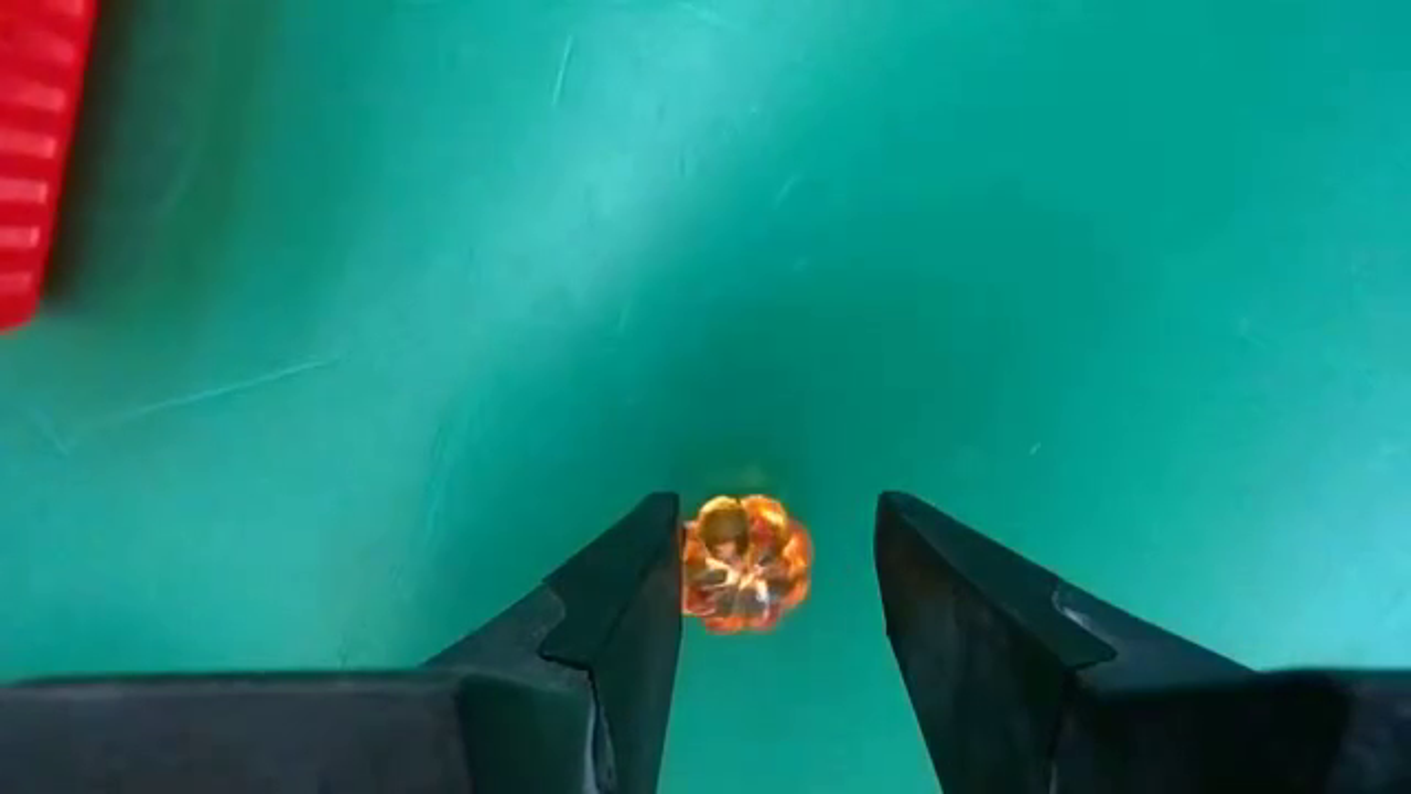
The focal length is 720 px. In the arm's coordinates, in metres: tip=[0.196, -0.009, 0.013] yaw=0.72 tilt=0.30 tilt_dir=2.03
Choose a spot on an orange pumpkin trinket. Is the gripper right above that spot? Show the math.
Orange pumpkin trinket: at (746, 561)
Spot straight below the gripper: (775, 524)
Gap right in the image ≈ -0.005 m
Gap up in the image ≈ -0.005 m
Image right, in the arm's axes = (cos(yaw), sin(yaw)) = (cos(0.72), sin(0.72)) = (0.752, 0.659)
Image up, in the arm's axes = (-sin(yaw), cos(yaw)) = (-0.659, 0.752)
Move = gap right * image right + gap up * image up = -0.005 * (0.752, 0.659) + (-0.005) * (-0.659, 0.752) = (0.000, -0.007) m
Target = tip + move = (0.196, -0.009) + (0.000, -0.007) = (0.196, -0.016) m
Distance to move = sqrt(0.000^2 + (-0.007)^2) = 0.007 m
Lined up (within 0.02 m)? 0.007 < 0.02, so yes
